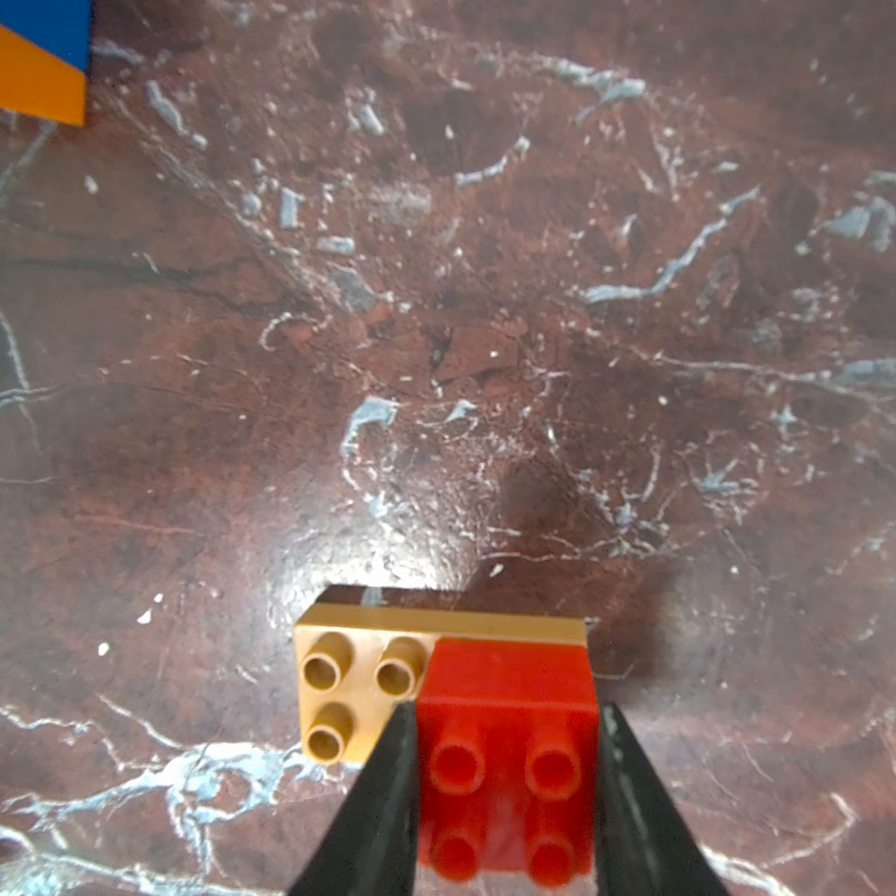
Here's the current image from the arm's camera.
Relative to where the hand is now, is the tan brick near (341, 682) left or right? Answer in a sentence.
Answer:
To reach the tan brick near (341, 682), the hand has to go left.
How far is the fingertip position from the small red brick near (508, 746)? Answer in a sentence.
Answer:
Measured from the fingertips, the small red brick near (508, 746) is 0.010 m away.
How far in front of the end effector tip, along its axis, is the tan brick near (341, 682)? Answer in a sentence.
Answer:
To be level with the tan brick near (341, 682), the gripper must still advance 0.014 m.
